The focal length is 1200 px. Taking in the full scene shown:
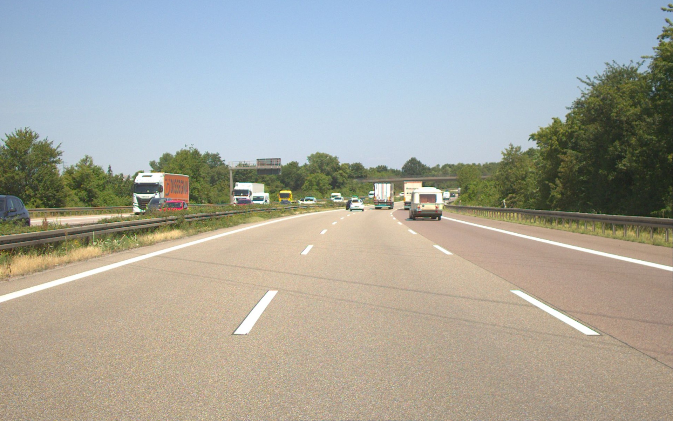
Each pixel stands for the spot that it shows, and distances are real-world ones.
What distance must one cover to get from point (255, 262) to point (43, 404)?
17.5 meters

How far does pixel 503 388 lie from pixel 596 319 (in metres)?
5.40

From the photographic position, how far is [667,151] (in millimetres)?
55238

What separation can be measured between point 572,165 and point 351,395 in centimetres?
6960

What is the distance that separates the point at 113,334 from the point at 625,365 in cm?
548

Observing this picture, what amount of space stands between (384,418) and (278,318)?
21.4ft

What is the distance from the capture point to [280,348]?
11653mm

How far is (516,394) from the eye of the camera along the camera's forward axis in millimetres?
9027

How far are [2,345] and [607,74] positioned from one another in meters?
55.0

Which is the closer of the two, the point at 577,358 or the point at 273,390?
the point at 273,390

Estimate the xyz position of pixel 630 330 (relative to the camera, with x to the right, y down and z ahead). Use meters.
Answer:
(3.25, 1.35, 13.19)

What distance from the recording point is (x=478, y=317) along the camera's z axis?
14791mm

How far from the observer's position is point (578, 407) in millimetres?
8573

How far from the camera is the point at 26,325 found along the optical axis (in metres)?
13.9

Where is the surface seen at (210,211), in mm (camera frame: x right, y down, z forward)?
(-6104, 258, 59161)

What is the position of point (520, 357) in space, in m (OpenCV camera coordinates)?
(1.73, 1.39, 11.15)

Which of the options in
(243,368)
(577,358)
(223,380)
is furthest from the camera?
(577,358)

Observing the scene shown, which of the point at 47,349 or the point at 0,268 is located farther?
the point at 0,268

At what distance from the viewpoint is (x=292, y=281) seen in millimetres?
20347

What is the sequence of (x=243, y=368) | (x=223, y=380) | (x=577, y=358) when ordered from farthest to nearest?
(x=577, y=358) > (x=243, y=368) > (x=223, y=380)

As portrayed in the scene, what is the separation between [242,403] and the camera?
28.3 feet

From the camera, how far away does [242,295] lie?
17684mm

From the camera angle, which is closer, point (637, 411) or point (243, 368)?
point (637, 411)
